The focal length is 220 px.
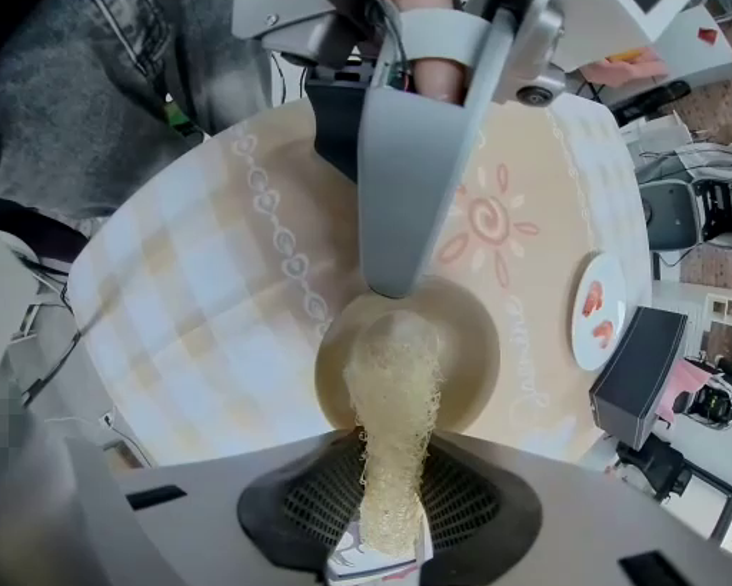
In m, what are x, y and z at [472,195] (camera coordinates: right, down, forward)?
(0.088, -0.086, 0.166)

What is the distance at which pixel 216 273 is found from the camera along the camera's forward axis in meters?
0.152

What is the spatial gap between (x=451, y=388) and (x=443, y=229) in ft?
0.412

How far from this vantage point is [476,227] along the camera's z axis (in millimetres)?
168

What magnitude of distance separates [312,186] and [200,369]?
171mm

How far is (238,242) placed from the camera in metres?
0.152

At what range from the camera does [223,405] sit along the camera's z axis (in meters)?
0.156

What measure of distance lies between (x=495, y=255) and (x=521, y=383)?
5.67 inches

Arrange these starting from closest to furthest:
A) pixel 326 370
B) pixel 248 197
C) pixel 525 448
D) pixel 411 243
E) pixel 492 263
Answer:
pixel 411 243, pixel 326 370, pixel 248 197, pixel 492 263, pixel 525 448

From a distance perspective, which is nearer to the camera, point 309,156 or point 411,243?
point 411,243

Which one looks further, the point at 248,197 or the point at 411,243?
the point at 248,197

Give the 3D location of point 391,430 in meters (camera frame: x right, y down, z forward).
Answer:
(0.010, 0.058, 0.079)

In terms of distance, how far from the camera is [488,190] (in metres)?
0.168

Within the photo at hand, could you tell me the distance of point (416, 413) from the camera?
0.081 m

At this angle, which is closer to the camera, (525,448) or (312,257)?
(312,257)

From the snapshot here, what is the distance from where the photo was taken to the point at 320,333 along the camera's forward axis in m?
0.162

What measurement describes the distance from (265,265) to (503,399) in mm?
260

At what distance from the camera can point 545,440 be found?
0.200 m

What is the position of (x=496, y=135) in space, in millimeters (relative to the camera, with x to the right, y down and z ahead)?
(120, -158, 166)

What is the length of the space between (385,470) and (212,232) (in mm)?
191

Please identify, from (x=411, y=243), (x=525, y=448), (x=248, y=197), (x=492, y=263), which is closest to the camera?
(x=411, y=243)

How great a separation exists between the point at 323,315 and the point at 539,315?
0.212 m

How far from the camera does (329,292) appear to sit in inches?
6.33
